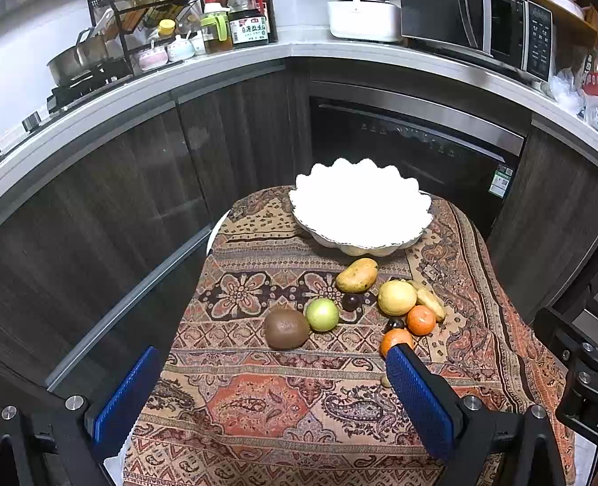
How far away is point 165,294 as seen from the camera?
1.980 feet

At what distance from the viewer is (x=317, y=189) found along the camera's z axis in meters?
0.597

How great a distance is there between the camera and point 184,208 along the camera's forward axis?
1.891ft

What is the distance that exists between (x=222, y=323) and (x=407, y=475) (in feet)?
1.184

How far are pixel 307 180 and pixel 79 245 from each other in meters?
0.478

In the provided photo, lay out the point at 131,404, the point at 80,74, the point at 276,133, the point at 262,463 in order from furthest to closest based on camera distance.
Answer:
1. the point at 276,133
2. the point at 80,74
3. the point at 262,463
4. the point at 131,404

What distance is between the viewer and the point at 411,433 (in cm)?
27.2

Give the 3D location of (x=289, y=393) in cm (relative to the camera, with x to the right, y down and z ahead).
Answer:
(-1.0, 19.9, 32.7)

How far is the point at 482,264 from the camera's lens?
47.1 cm

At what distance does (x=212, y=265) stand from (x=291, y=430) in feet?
1.066

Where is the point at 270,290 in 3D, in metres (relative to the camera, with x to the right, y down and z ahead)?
(-0.046, 0.079, 0.449)

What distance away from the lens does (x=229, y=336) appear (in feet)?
1.282

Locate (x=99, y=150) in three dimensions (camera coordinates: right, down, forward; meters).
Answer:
(-0.329, -0.167, 0.356)

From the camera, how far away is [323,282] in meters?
0.464

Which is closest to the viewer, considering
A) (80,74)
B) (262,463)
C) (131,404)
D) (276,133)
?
(131,404)

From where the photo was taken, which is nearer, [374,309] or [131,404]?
[131,404]

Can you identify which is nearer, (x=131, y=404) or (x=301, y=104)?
(x=131, y=404)

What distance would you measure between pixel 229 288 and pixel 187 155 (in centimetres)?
29.8

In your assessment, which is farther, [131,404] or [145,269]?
[145,269]

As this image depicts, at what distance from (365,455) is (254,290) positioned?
1.019 feet

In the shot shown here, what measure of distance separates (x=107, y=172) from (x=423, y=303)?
57.6 cm

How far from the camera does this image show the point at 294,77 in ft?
2.284

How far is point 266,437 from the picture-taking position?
0.280 meters
